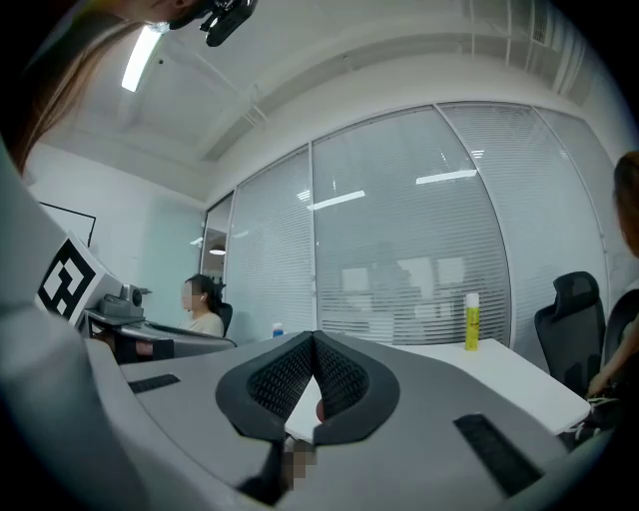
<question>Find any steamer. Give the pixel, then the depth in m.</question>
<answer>not in frame</answer>
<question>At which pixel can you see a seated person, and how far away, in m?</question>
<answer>column 205, row 309, 0.899 m</answer>
